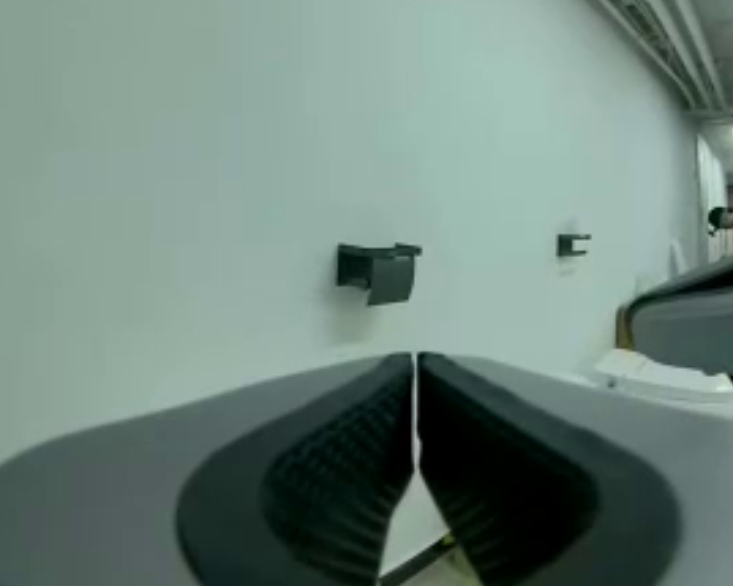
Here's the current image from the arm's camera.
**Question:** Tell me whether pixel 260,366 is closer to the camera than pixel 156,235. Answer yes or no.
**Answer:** No

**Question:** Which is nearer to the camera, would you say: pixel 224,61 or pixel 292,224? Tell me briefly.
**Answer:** Pixel 224,61 is closer to the camera.

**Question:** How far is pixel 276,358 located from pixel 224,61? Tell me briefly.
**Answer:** 61.8 cm

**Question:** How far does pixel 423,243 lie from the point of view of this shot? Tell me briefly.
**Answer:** I'd estimate 111.6 cm.

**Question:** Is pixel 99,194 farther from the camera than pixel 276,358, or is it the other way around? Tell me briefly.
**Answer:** Pixel 276,358, I'd say.

